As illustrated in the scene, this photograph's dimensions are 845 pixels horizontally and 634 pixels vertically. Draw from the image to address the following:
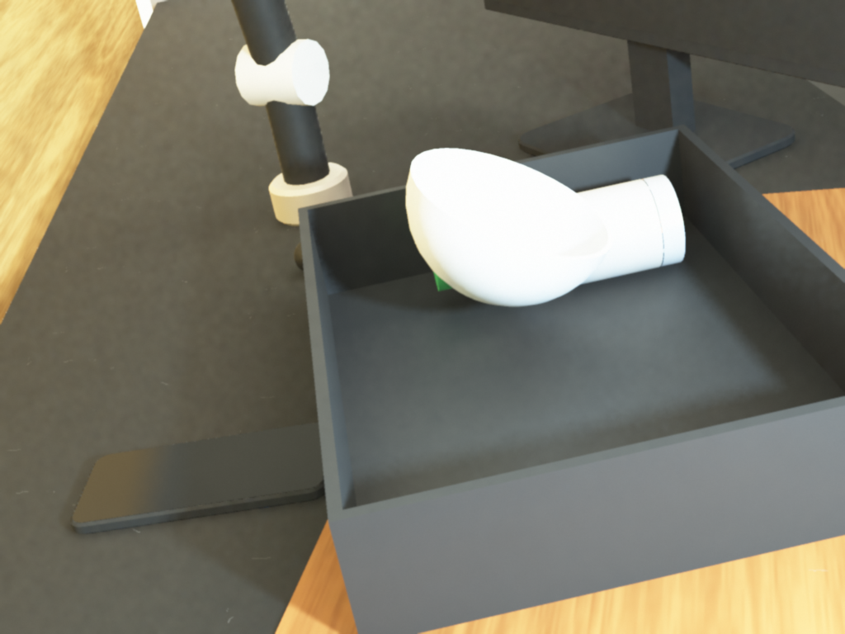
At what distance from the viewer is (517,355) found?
0.785 m

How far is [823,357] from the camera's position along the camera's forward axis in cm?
70.1

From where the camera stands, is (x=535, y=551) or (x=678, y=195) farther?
(x=678, y=195)

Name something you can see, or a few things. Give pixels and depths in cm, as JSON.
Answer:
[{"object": "bowl", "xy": [507, 217], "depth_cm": 82.0}]

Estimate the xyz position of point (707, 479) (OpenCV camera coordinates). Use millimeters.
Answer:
(133, 76, 554)

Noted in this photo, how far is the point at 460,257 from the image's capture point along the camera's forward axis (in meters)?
0.711

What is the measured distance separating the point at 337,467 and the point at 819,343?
309mm

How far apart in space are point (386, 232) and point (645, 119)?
0.324 m

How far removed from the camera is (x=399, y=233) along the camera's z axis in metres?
0.905

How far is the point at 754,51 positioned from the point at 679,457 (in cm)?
48.3

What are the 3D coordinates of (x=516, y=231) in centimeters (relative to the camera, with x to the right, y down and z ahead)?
(6.5, -5.9, 81.8)

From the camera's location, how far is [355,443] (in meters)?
0.726

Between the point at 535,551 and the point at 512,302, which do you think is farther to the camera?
the point at 512,302

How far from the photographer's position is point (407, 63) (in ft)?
4.884

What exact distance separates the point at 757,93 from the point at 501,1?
0.275 metres

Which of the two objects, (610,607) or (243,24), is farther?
(243,24)

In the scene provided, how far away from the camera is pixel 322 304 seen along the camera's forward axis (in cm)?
79.1

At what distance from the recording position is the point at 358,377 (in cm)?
79.7
